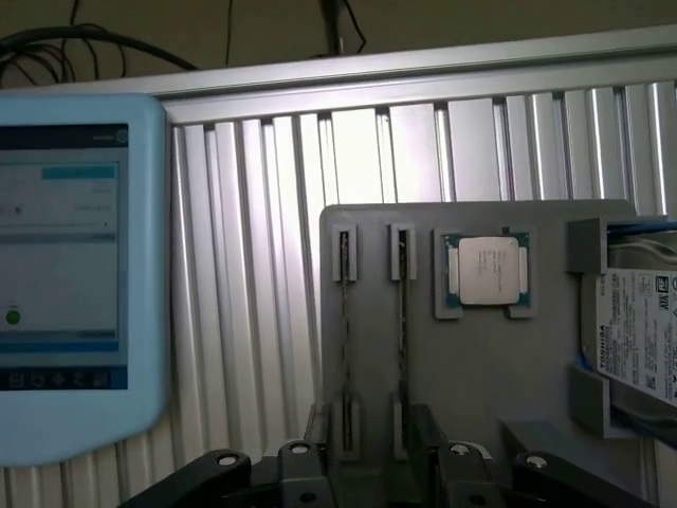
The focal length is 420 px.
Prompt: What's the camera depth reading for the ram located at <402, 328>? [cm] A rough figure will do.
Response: 27 centimetres

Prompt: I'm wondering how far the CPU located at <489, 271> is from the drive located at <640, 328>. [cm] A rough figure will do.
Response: 8 centimetres

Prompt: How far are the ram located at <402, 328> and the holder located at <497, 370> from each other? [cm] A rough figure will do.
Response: 7 centimetres

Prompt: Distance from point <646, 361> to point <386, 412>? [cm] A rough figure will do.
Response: 15 centimetres

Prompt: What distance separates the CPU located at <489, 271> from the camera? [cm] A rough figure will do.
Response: 26 centimetres

